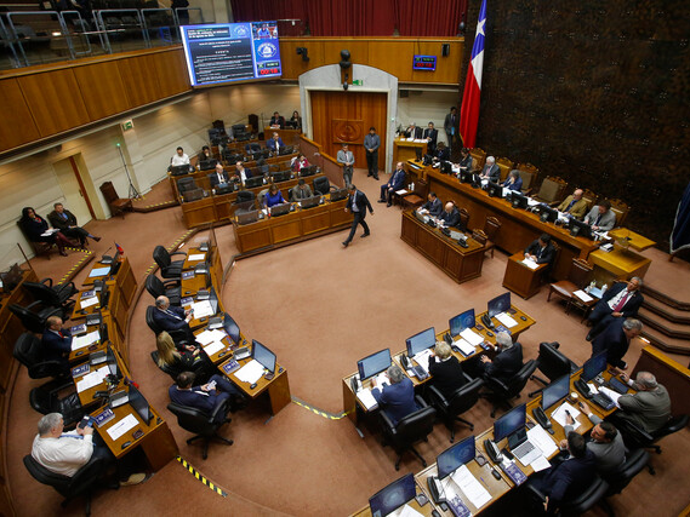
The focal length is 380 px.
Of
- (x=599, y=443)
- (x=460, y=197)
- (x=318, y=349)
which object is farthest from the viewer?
(x=460, y=197)

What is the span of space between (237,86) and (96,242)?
1074 centimetres

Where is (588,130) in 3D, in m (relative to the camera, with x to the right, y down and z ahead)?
(6.16, -3.24, 9.46)

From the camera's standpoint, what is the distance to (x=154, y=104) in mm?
11789

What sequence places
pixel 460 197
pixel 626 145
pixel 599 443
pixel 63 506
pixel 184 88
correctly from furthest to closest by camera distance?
pixel 184 88
pixel 460 197
pixel 626 145
pixel 63 506
pixel 599 443

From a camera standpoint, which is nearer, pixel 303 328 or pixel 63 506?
pixel 63 506

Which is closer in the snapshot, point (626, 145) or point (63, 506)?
point (63, 506)

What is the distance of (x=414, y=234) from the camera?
9975 millimetres

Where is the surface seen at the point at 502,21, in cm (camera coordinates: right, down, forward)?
(462, -696, 1106)

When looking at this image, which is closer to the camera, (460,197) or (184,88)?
(460,197)

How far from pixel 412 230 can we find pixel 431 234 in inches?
32.3

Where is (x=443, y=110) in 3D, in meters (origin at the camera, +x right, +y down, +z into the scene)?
(3.80, -5.71, 14.66)

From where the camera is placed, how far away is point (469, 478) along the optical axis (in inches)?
168

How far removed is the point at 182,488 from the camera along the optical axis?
483 cm

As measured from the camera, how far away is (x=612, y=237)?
772 centimetres

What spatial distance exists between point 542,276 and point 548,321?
49.7 inches

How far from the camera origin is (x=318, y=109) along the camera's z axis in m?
15.3

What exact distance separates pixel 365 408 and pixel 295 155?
10877 millimetres

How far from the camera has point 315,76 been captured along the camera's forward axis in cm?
1455

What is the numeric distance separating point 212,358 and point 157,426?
4.05ft

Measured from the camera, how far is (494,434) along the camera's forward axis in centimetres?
457

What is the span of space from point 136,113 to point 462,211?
30.6 ft

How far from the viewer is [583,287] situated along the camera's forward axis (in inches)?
301
